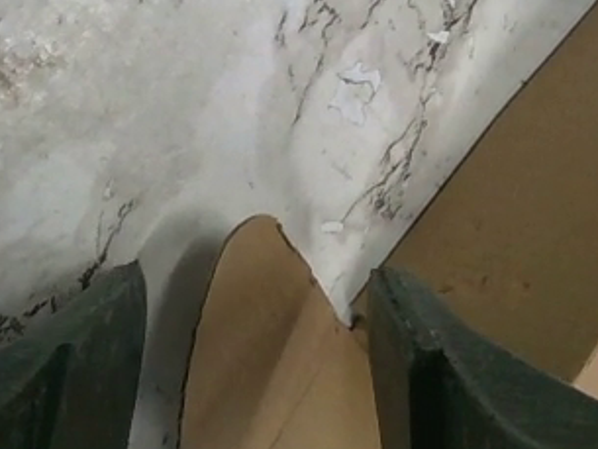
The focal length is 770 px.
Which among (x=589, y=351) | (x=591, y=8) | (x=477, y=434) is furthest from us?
(x=591, y=8)

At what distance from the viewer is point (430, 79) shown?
0.625 ft

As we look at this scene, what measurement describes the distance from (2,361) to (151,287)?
0.062 meters

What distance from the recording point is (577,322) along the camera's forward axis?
14.8 cm

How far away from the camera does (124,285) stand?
13.0cm

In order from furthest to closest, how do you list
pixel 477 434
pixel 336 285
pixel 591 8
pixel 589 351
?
pixel 591 8 → pixel 336 285 → pixel 589 351 → pixel 477 434

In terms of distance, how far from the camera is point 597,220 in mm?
162

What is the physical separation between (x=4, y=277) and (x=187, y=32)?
5.8 centimetres

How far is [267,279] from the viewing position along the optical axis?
0.156m

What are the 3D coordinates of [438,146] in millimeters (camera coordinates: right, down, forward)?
(35, -20, 196)

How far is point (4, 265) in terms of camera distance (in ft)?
0.459

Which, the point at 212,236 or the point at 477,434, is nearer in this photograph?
the point at 477,434

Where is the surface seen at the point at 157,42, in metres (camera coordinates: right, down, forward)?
(-0.028, -0.036, 0.149)

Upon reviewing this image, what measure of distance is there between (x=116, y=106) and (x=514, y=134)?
0.338ft

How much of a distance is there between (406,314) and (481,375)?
0.025m

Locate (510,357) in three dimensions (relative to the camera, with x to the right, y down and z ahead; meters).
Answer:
(0.027, 0.017, 0.098)

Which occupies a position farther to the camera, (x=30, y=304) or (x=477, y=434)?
(x=30, y=304)

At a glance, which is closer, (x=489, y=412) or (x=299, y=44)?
(x=489, y=412)

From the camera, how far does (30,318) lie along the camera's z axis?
0.474 feet

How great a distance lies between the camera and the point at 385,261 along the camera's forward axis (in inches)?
7.50

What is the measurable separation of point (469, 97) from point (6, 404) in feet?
0.487

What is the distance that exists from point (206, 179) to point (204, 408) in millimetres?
46

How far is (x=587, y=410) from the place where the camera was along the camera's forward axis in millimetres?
80
